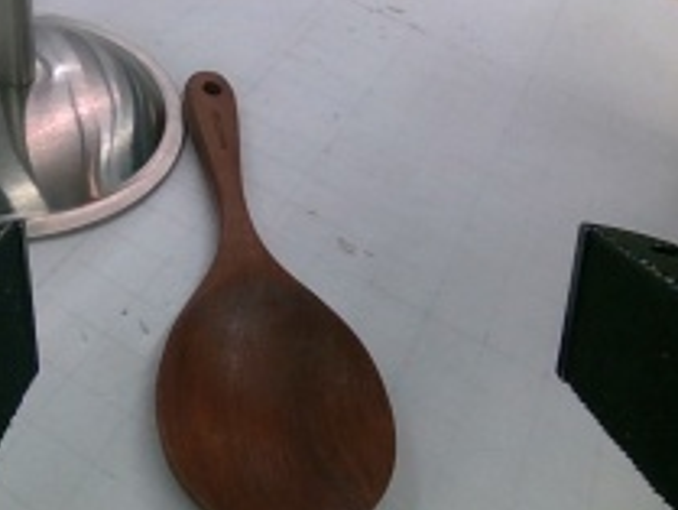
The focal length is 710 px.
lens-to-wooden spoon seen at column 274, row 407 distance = 22.8 cm
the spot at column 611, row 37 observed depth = 48.1 cm
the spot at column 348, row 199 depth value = 31.2 cm
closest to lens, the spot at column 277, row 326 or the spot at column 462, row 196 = The spot at column 277, row 326
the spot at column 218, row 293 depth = 24.1 cm
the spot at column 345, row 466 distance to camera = 21.9 cm
